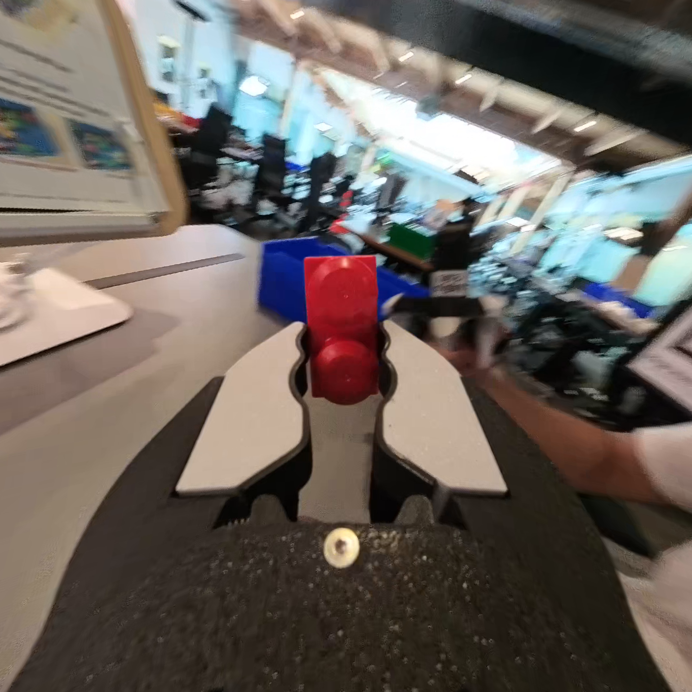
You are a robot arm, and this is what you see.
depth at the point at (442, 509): 64 mm
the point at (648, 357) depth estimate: 612 mm
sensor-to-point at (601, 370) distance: 3612 mm
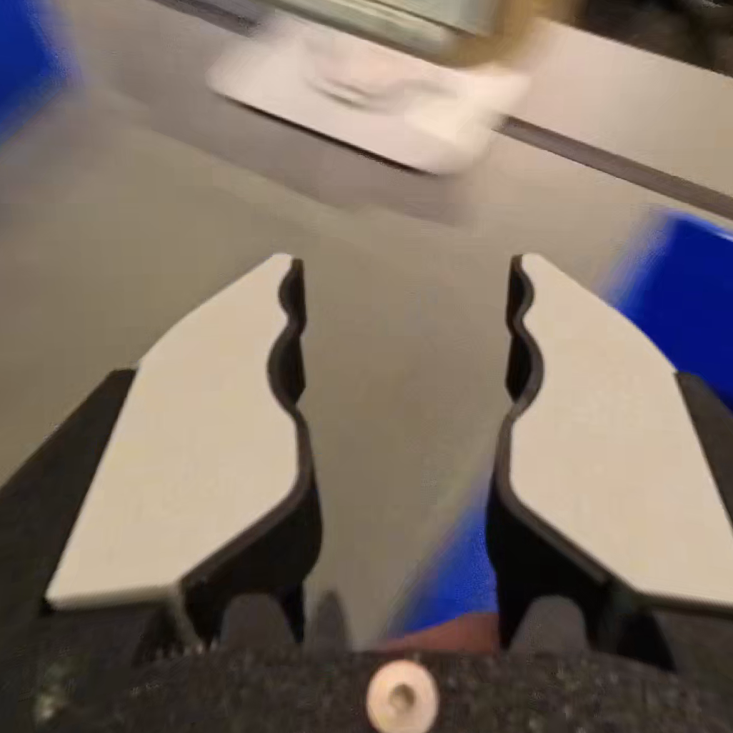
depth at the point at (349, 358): 365 mm
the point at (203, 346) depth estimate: 98 mm
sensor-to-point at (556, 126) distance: 455 mm
